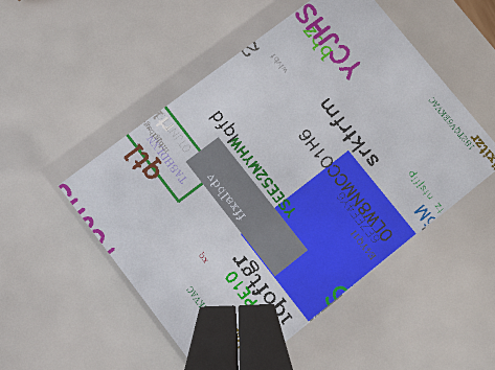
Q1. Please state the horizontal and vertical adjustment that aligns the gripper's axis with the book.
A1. right: 2.7 cm, up: 1.0 cm

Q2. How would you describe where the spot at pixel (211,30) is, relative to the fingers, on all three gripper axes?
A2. left: 1.4 cm, up: 7.8 cm, forward: 16.4 cm

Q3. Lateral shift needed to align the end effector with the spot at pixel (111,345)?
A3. left: 7.0 cm

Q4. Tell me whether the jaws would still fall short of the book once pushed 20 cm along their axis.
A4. nope

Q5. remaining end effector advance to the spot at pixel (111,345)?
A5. roughly 6.6 cm

